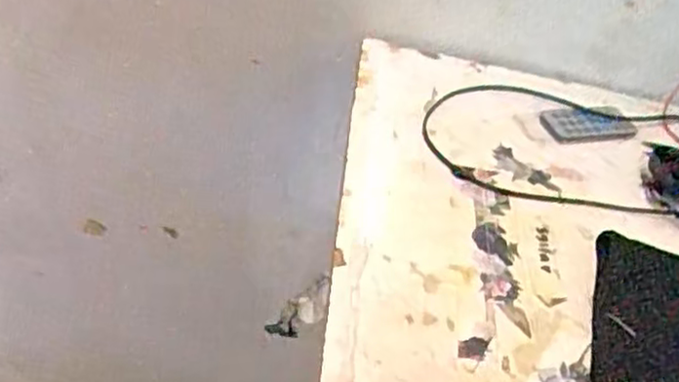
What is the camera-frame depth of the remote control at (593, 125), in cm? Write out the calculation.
Edges: (543, 127), (632, 123)
Physical span across the line of sight ≈ 7.7 cm
Span in the image = sqrt((632 - 543)^2 + (127 - 123)^2) = 89 px
Focal length ≈ 710 px
Depth = focal length * physical span / span in the image = 710 * 7.7 / 89 = 61.4 cm
